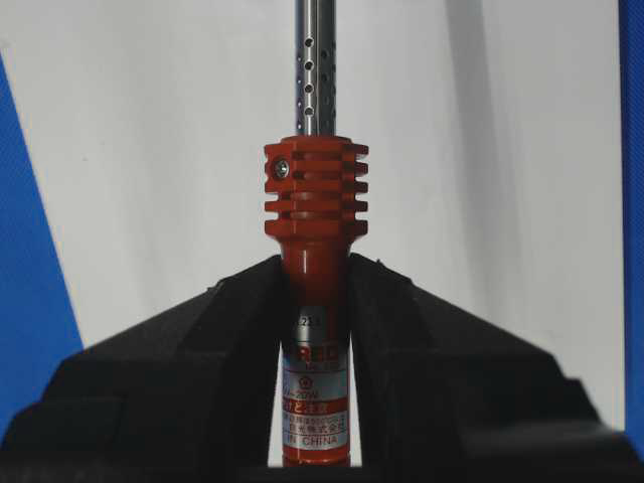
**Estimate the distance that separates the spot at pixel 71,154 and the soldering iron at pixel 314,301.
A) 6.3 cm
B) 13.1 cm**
B) 13.1 cm

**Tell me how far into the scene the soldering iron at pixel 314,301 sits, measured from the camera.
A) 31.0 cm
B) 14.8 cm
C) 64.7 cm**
B) 14.8 cm

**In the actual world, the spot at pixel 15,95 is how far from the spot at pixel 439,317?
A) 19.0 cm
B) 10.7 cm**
A) 19.0 cm

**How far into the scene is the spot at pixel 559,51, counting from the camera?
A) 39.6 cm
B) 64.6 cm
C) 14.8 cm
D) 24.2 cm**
D) 24.2 cm

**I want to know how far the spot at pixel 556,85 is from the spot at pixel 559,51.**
1.2 cm

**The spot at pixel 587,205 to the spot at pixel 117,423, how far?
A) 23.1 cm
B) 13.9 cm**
A) 23.1 cm

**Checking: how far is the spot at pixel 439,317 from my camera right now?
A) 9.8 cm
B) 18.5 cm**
A) 9.8 cm

